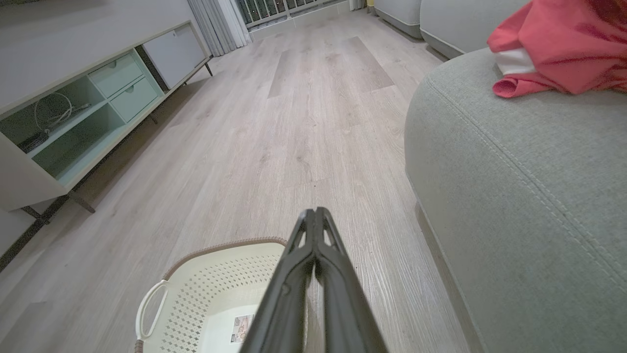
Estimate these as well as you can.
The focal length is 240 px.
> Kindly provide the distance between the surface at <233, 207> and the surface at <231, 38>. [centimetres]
338.3 cm
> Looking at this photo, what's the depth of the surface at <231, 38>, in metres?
3.411 m
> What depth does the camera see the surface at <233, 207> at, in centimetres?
86.6 cm
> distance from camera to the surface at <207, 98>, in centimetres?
202.9 cm
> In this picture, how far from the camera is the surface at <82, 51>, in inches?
55.6 in
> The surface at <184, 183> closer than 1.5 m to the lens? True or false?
true
